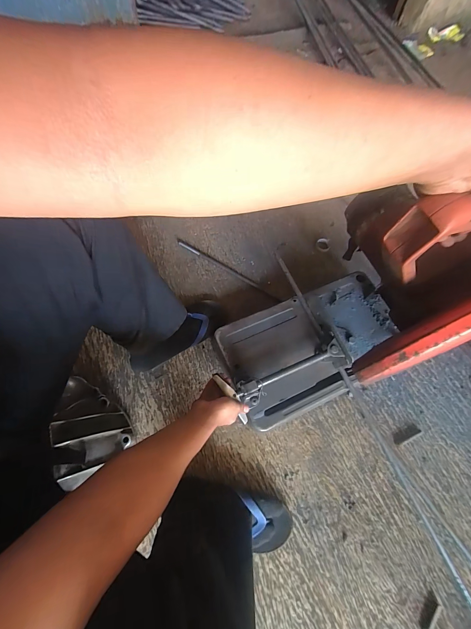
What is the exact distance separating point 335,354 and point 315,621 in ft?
1.654

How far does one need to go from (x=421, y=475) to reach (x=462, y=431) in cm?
15.6

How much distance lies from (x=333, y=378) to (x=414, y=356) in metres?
0.373

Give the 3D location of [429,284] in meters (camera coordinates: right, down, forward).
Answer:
(0.273, -0.042, 0.384)

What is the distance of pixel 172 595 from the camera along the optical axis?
258 millimetres

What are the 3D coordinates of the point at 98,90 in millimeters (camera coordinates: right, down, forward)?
(-59, -96, 118)

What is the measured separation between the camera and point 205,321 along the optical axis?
0.689 meters

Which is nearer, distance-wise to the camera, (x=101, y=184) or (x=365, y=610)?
(x=101, y=184)

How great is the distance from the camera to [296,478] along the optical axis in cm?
60.8

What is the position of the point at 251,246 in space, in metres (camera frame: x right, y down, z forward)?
(0.048, -0.202, 0.817)

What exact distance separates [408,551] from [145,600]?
0.578 meters

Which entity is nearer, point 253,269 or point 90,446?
point 90,446

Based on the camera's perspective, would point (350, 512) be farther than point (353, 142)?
Yes

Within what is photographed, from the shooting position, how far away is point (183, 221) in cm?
83.6

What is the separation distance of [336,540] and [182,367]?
19.48 inches

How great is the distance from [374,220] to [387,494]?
583 millimetres

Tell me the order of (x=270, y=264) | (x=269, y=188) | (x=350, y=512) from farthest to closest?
(x=270, y=264)
(x=350, y=512)
(x=269, y=188)

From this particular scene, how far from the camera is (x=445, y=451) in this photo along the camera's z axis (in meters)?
0.641

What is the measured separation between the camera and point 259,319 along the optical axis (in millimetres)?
673

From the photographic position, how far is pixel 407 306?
411 millimetres

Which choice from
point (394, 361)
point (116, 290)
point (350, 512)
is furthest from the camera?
point (350, 512)

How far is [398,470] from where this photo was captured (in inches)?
24.41

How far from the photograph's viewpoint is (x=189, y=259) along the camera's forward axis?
791 millimetres
